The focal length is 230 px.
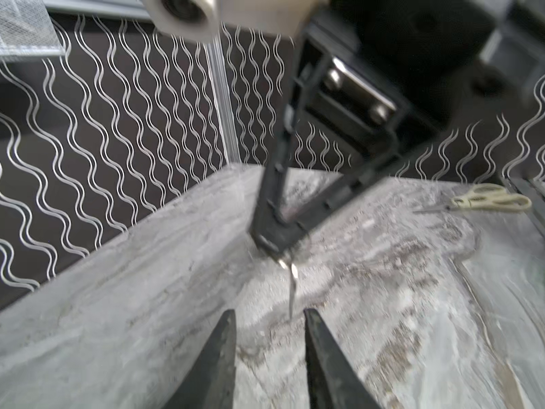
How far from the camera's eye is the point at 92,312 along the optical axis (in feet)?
1.071

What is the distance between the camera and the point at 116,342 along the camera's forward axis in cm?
28.6

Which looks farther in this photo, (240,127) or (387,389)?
(240,127)

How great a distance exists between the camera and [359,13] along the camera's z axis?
77 millimetres

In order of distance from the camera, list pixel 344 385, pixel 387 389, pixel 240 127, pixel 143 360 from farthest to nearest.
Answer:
pixel 240 127
pixel 143 360
pixel 387 389
pixel 344 385

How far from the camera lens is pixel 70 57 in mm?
403

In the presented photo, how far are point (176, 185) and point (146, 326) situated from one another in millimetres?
410

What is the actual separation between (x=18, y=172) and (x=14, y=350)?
0.818 ft

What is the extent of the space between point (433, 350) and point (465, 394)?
3.6 centimetres

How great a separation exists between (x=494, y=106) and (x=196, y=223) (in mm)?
484

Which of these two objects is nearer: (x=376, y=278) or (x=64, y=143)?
(x=376, y=278)

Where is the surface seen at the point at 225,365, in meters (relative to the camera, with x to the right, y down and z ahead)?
(-0.016, 0.049, 0.078)

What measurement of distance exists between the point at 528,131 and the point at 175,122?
79.6 centimetres

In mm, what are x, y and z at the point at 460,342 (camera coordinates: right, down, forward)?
(195, 133, 246)

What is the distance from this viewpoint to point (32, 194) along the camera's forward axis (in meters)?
0.388

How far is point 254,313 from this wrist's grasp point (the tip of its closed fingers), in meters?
0.220

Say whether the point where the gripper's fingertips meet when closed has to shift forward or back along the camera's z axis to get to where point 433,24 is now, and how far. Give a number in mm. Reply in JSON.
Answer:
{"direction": "back", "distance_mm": 31}

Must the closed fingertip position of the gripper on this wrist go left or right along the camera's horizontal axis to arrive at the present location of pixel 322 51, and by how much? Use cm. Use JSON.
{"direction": "right", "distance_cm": 1.9}

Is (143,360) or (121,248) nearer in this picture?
(143,360)

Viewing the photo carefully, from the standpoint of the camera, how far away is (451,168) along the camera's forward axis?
0.540 metres

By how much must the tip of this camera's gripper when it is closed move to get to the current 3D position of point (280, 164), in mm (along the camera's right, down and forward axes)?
(4, -61, -3)

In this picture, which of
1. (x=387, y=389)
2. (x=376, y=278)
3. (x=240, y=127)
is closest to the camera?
(x=387, y=389)

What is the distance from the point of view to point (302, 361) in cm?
24.8

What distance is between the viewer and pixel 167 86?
1.902 ft

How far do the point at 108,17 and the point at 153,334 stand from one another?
1.769ft

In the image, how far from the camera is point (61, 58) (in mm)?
392

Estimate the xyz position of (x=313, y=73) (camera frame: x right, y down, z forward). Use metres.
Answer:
(0.015, -0.046, 0.084)
